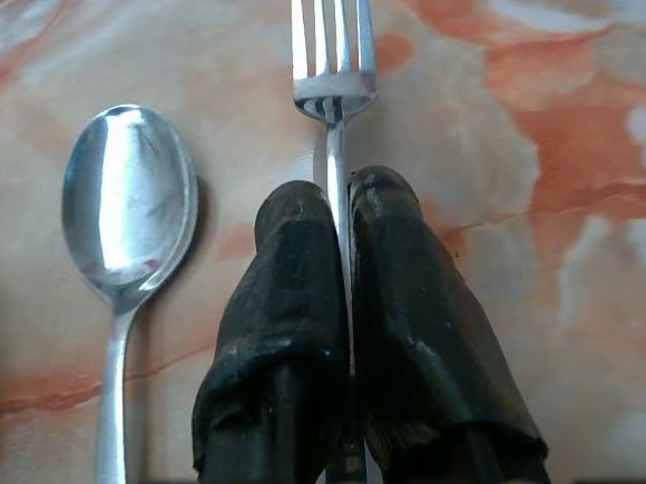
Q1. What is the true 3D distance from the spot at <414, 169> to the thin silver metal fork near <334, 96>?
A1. around 3.2 cm

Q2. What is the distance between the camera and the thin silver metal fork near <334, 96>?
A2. around 12.6 cm

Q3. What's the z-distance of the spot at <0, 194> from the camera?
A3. around 15.7 cm

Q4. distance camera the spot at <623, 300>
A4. around 10.8 cm

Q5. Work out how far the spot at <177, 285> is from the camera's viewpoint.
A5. around 12.5 cm

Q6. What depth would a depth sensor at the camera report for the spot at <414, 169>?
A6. around 13.3 cm

